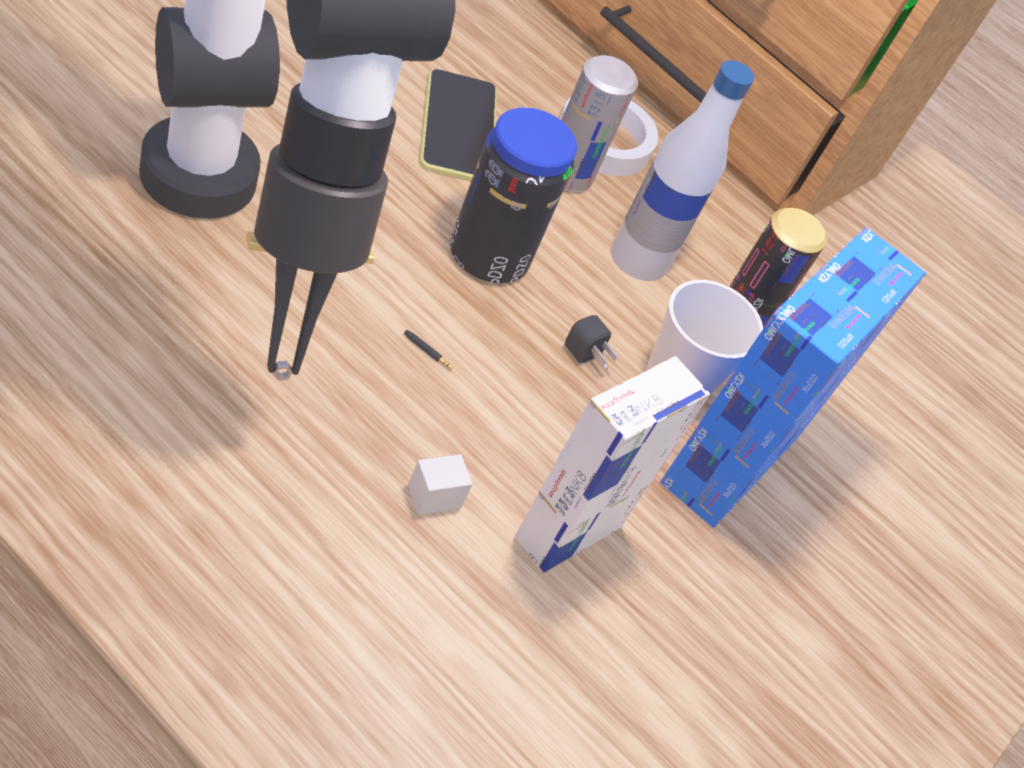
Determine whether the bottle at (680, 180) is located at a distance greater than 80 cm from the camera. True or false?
true
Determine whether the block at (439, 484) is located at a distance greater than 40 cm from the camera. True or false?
true
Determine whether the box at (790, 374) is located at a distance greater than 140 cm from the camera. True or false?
false
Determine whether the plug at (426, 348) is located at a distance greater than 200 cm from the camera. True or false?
false
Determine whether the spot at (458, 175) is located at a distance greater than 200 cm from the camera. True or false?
false
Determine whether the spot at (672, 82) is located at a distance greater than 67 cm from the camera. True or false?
true
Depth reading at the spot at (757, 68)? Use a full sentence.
The range from the camera to the spot at (757, 68) is 132 cm.
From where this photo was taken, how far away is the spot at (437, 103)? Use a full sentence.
From the viewpoint of this photo, the spot at (437, 103) is 133 cm away.
